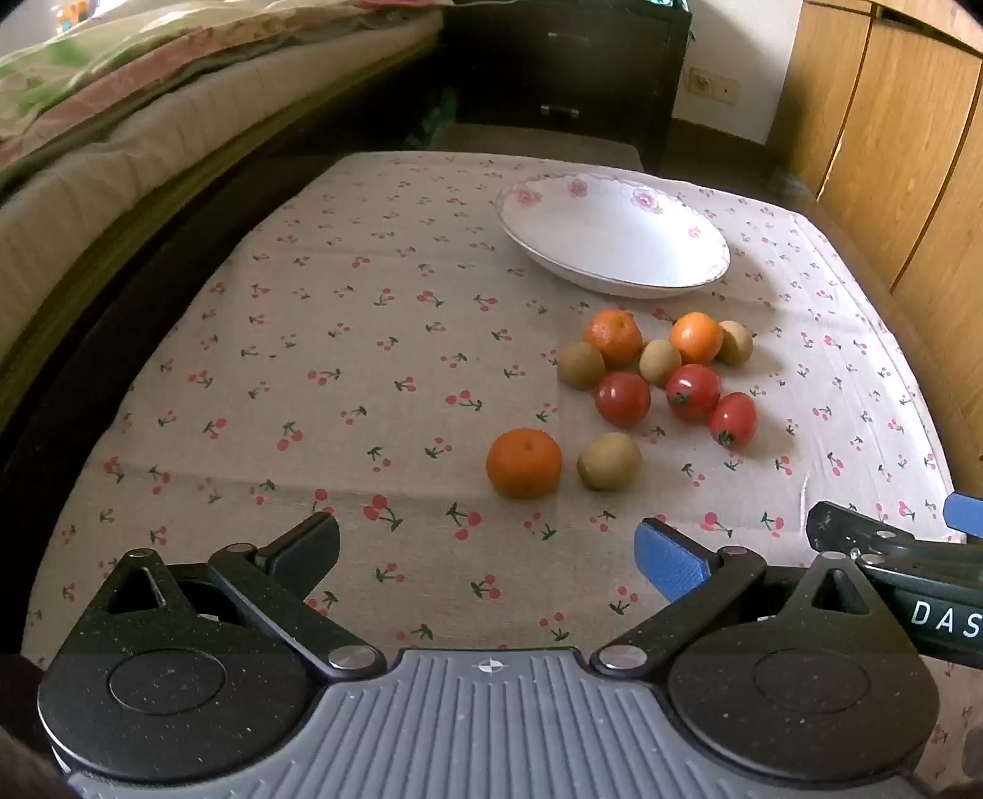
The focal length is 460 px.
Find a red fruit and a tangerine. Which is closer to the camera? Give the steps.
Red fruit: pixel (735, 417), depth ≈ 22.1 cm
Tangerine: pixel (523, 461), depth ≈ 19.9 cm
Comparison: 19.9 < 22.1
Closer: tangerine
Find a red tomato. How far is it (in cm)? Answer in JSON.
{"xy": [694, 384], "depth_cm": 23.2}
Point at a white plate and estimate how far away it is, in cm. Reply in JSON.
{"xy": [619, 236], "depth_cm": 35.7}
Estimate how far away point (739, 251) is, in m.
0.375
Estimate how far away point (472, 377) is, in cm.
25.8
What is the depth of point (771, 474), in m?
0.225
